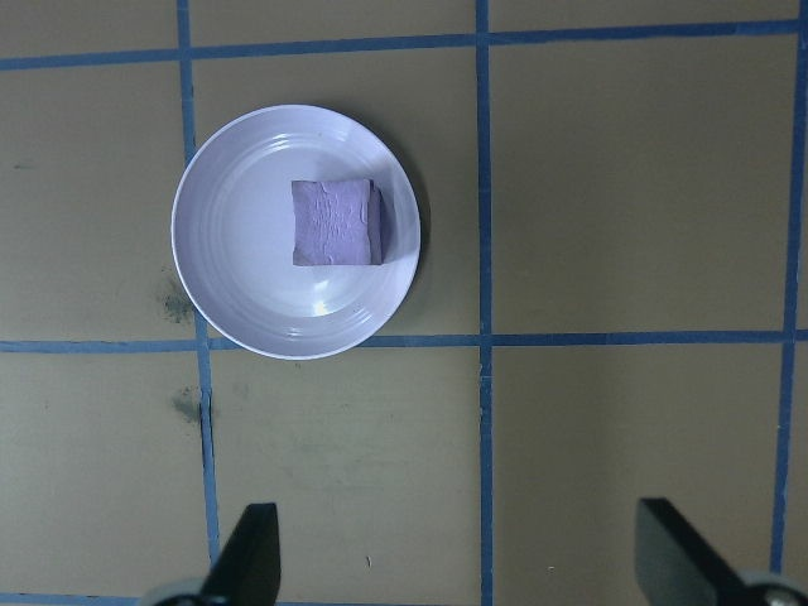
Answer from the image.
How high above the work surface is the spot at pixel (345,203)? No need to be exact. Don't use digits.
sixty millimetres

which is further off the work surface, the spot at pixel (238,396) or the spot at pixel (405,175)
the spot at pixel (405,175)

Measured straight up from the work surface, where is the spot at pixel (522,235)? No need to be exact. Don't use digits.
zero millimetres

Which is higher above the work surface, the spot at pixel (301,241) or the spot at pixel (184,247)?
the spot at pixel (301,241)

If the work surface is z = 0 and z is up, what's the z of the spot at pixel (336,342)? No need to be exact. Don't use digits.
twenty-one millimetres

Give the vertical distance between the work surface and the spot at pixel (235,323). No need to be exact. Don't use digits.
sixteen millimetres

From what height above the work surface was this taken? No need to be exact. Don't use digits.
four hundred seventy-six millimetres

